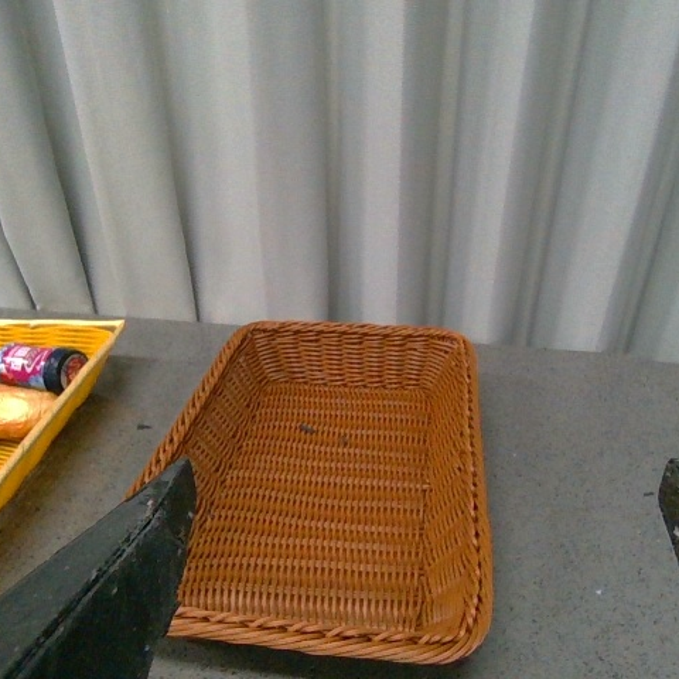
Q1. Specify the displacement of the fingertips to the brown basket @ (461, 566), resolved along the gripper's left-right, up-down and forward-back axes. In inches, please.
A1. 1.9 in to the right, 9.0 in down, 6.3 in forward.

